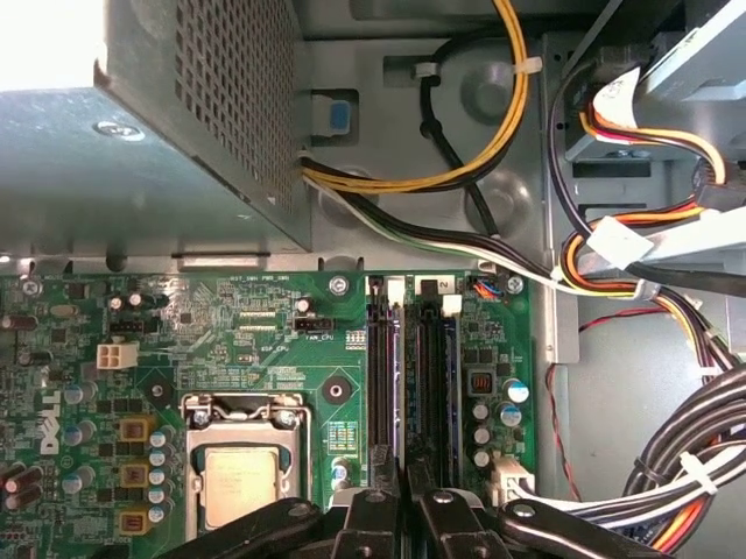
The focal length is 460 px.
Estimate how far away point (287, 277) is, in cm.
19.4
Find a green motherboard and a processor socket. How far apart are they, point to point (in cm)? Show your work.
Green motherboard: at (233, 313), depth ≈ 19.4 cm
Processor socket: at (240, 483), depth ≈ 18.3 cm
Offset in the image plane ≈ 6.8 cm
Depth offset = 19.4 − 18.3 = 1.1 cm
Straight-line distance = √(offset in the image plane² + depth offset²) = √(6.8² + 1.1²) = 6.9 cm
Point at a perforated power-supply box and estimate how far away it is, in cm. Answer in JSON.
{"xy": [152, 127], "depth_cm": 6.7}
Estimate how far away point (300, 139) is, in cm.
18.1
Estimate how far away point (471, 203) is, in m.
0.203
